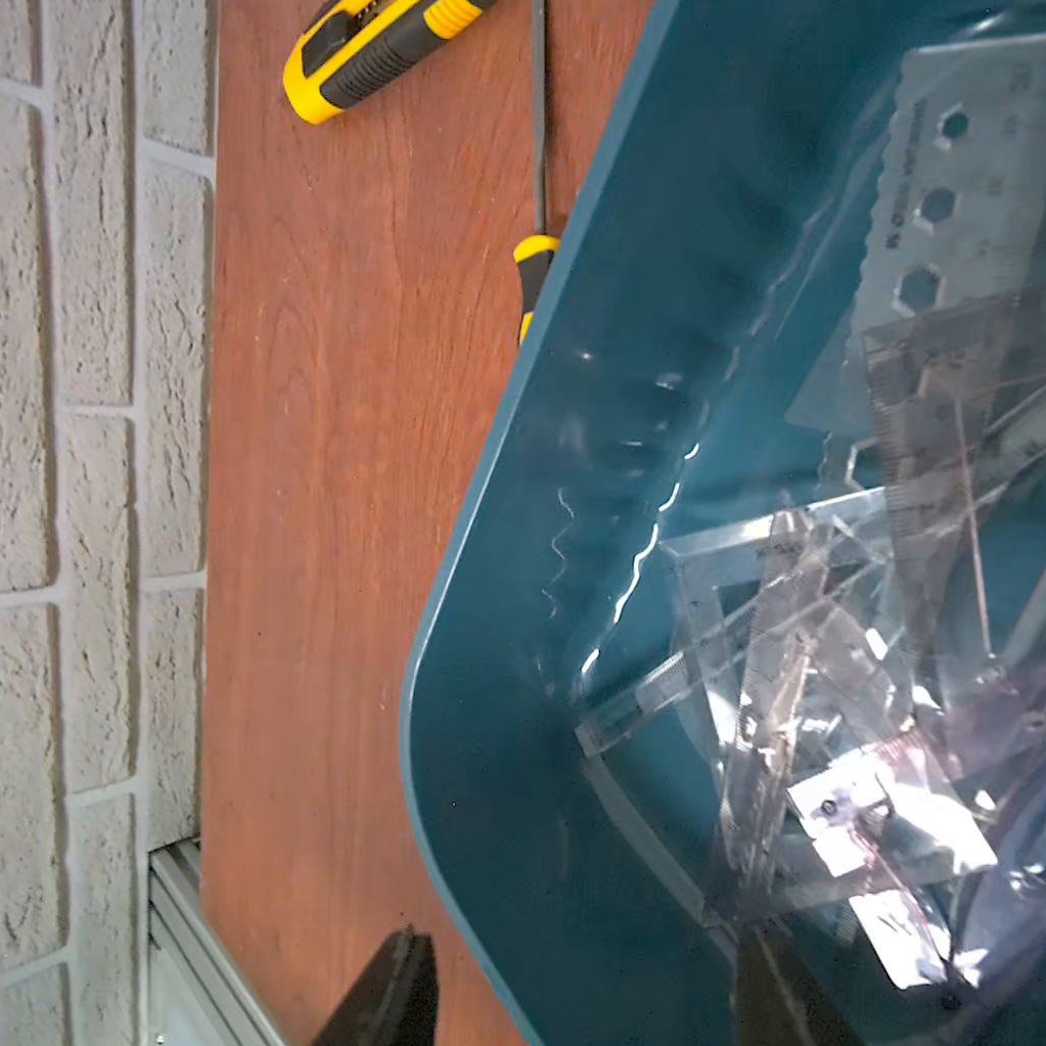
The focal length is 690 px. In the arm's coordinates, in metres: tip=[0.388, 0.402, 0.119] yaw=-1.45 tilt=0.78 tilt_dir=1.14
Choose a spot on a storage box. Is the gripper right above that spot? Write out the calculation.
Storage box: pixel (433, 725)
Spot straight below the gripper: (856, 779)
Offset right in the picture ≈ -0.100 m
Offset up in the picture ≈ 0.005 m
Picture right, in the arm's axes = (cos(yaw), sin(yaw)) = (cos(-1.45), sin(-1.45)) = (0.121, -0.993)
Picture up, in the arm's axes = (-sin(yaw), cos(yaw)) = (0.993, 0.121)
Move = offset right × picture right + offset up × picture up = -0.100 × (0.121, -0.993) + 0.005 × (0.993, 0.121) = (-0.007, 0.100) m
New position = tip + move = (0.388, 0.402) + (-0.007, 0.100) = (0.381, 0.502) m
Distance to move = √((-0.007)² + 0.100²) = 0.100 m
Lined up (within 0.02 m)? 0.100 ≥ 0.02, so no
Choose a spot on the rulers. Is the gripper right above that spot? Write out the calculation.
Rulers: pixel (862, 725)
Spot straight below the gripper: (856, 779)
Offset right in the picture ≈ 0.002 m
Offset up in the picture ≈ 0.013 m
Picture right, in the arm's axes = (cos(yaw), sin(yaw)) = (cos(-1.45), sin(-1.45)) = (0.121, -0.993)
Picture up, in the arm's axes = (-sin(yaw), cos(yaw)) = (0.993, 0.121)
Move = offset right × picture right + offset up × picture up = 0.002 × (0.121, -0.993) + 0.013 × (0.993, 0.121) = (0.013, 0.000) m
New position = tip + move = (0.388, 0.402) + (0.013, 0.000) = (0.401, 0.402) m
Distance to move = √(0.013² + 0.000²) = 0.013 m
Lined up (within 0.02 m)? 0.013 < 0.02, so yes
